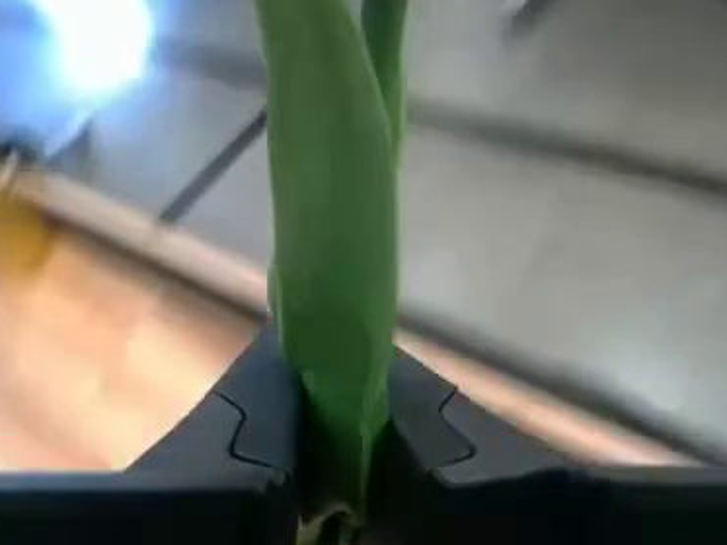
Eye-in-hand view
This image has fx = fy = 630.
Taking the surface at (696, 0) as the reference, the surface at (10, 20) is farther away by 0.84 m.
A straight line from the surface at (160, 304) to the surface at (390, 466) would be 0.44 m long.
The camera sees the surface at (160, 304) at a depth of 0.48 m.
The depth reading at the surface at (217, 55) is 2.24 m.
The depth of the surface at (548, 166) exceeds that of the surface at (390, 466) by 1.58 m.
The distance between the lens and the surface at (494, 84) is 1.87 m.
